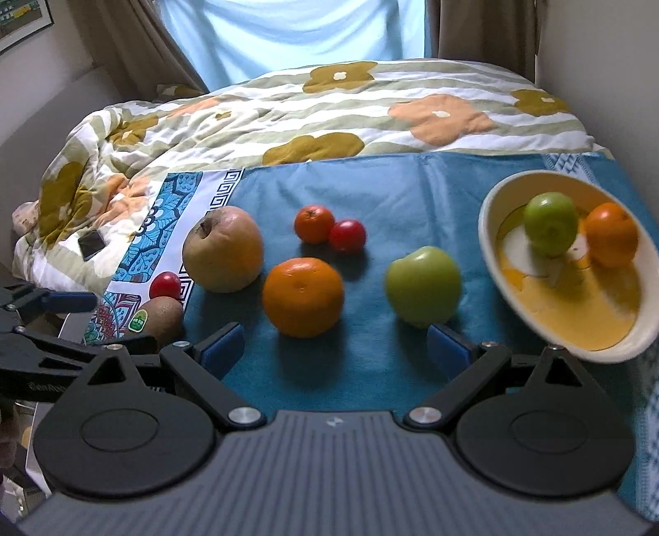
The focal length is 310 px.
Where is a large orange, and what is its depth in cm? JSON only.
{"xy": [303, 291], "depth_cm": 19.9}
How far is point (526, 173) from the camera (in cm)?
24.8
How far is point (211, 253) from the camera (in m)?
0.219
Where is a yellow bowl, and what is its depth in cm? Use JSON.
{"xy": [515, 190], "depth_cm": 25.0}
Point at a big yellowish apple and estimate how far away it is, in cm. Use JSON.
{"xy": [223, 248], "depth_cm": 21.9}
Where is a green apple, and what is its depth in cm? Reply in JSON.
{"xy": [424, 281], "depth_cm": 18.7}
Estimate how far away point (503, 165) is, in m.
0.312
